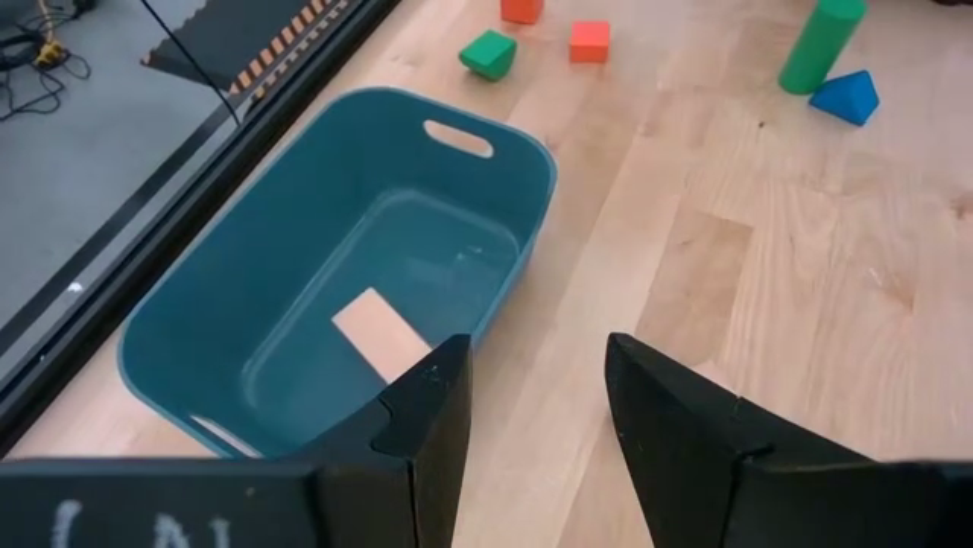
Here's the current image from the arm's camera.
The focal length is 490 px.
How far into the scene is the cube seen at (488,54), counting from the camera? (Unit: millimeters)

389

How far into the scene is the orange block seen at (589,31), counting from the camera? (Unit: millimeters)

401

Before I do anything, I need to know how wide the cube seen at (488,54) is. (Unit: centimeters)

3.6

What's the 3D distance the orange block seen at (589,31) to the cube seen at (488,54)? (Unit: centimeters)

8.6

